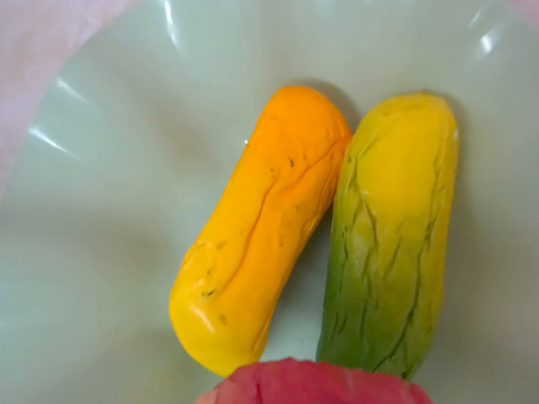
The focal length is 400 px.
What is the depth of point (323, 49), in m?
0.175
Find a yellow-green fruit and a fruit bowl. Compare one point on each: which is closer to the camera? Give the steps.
Yellow-green fruit: pixel (393, 197), depth ~ 13.9 cm
Fruit bowl: pixel (362, 23), depth ~ 16.4 cm
Comparison: 13.9 < 16.4
Answer: yellow-green fruit
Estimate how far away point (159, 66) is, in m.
0.171
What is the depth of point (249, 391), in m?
0.084
